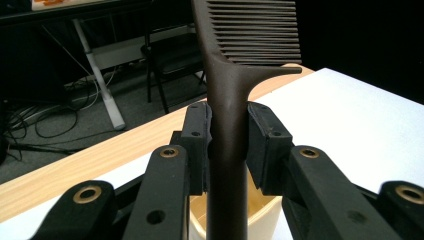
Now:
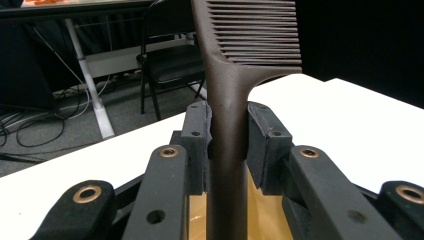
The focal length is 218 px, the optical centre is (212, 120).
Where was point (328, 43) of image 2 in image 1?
[327, 26]
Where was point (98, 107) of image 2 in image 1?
[107, 97]
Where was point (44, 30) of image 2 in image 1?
[50, 25]
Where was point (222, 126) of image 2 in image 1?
moved
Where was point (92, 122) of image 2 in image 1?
[103, 112]
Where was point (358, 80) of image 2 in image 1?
[356, 63]
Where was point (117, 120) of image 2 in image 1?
[126, 109]
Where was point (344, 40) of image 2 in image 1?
[342, 23]
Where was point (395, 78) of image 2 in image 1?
[390, 60]
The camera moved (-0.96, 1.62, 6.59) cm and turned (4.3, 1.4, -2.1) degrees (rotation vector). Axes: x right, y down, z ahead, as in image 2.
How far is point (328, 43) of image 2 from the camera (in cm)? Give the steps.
Same point in image 1: (327, 26)
Lens distortion: small
Corrected for the turn = (327, 26) rotated by (-4.3, -1.4, 2.1) degrees = (320, 50)
Disparity in x = 320 - 328 = -8 px, too small to triangulate
Depth ~ 113.3 cm
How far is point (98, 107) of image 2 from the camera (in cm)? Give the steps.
Same point in image 1: (107, 97)
Lens distortion: small
Corrected for the turn = (107, 97) rotated by (-4.3, -1.4, 2.1) degrees = (102, 109)
Disparity in x = 102 - 98 = 4 px, too small to triangulate
Depth ~ 148.5 cm
